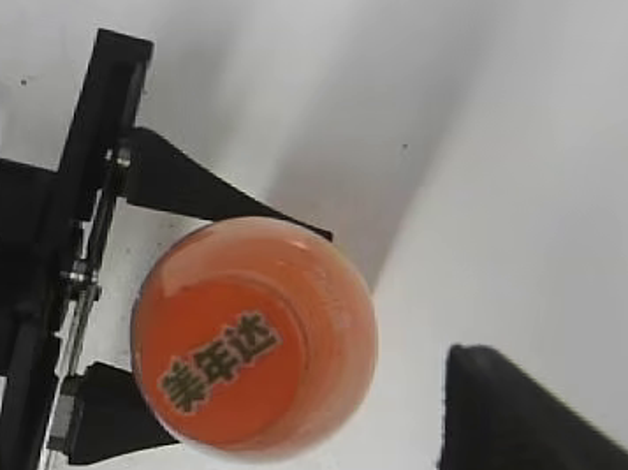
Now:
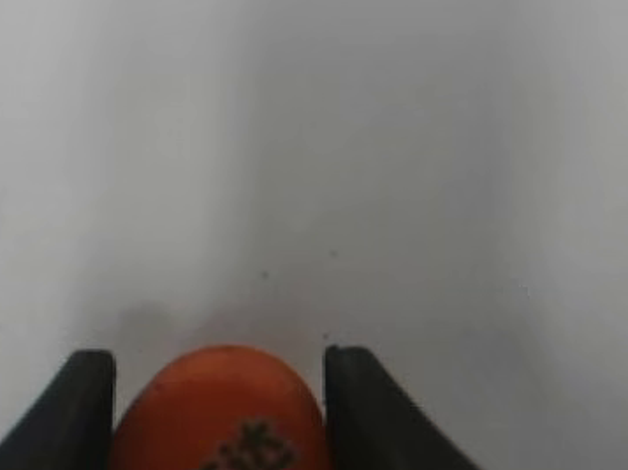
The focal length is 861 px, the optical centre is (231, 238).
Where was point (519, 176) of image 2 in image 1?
out of view
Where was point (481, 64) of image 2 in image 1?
out of view
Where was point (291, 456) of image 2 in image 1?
moved
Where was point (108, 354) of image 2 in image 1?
on the gripper
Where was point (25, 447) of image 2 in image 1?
on the gripper
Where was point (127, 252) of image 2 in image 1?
out of view
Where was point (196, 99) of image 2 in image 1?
out of view
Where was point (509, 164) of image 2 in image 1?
out of view
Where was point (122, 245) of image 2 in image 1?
out of view
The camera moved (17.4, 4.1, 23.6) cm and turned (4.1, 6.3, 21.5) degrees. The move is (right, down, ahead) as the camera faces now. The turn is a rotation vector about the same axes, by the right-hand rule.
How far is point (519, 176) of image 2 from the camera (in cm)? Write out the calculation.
In image 1: out of view, so can't triangulate
Depth: about 14.4 cm
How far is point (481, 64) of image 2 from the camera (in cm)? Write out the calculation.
In image 1: out of view, so can't triangulate
Depth: about 14.6 cm
